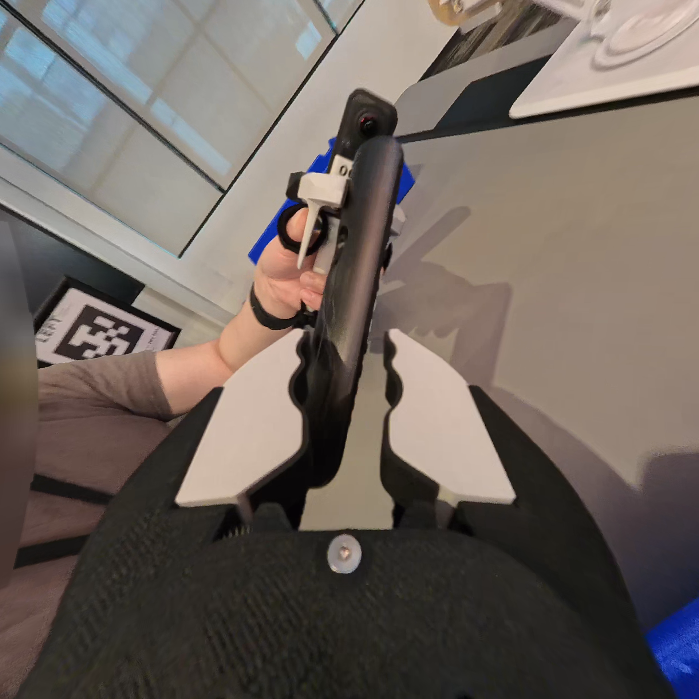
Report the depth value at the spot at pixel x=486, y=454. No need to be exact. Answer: The depth is 7 cm.
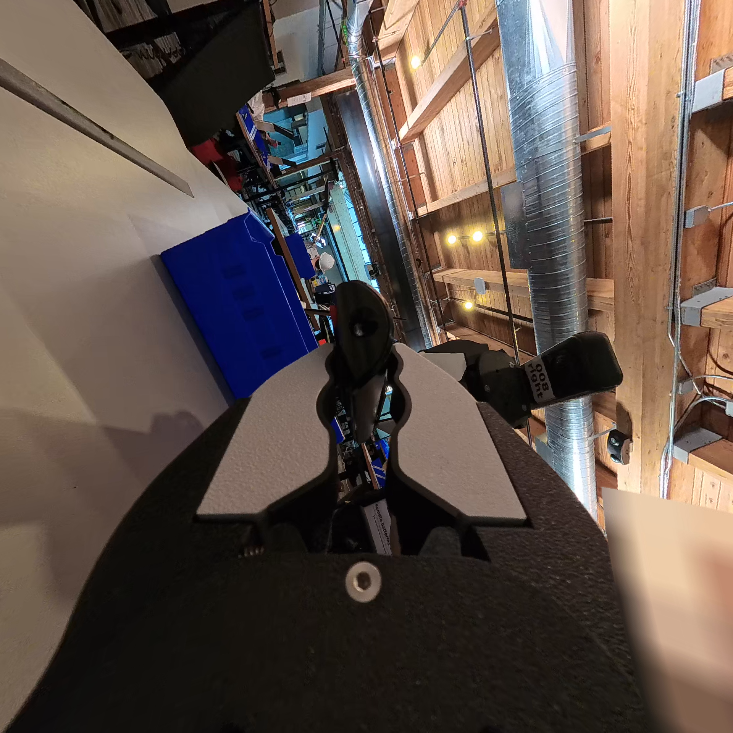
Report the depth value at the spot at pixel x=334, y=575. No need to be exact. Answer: The depth is 5 cm.
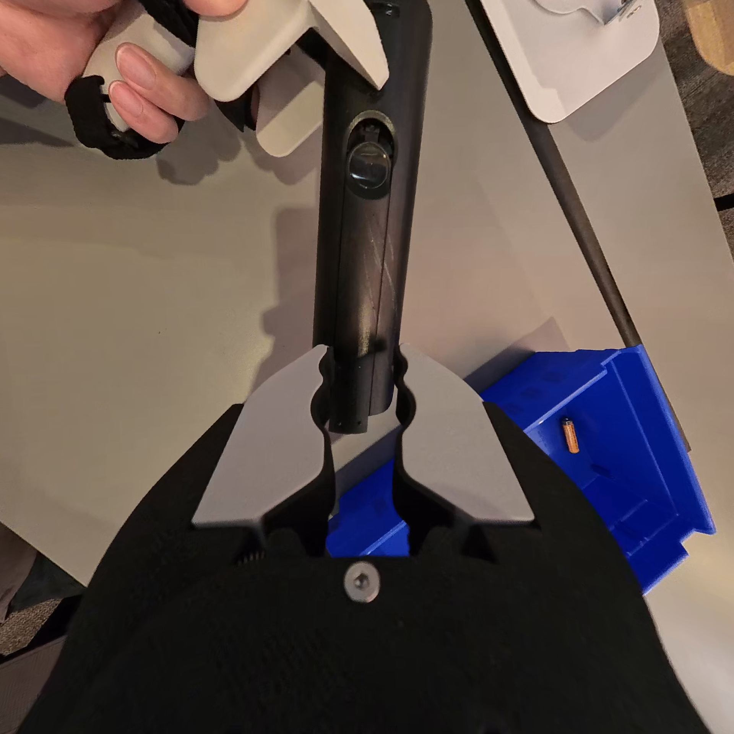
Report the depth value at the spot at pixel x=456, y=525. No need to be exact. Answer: The depth is 6 cm.
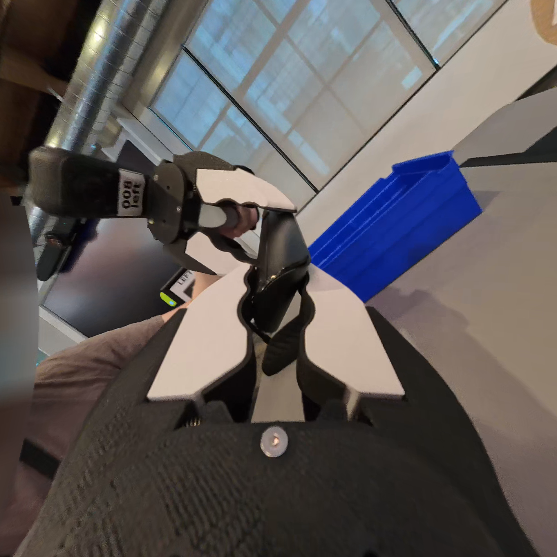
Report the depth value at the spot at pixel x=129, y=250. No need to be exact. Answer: The depth is 164 cm.
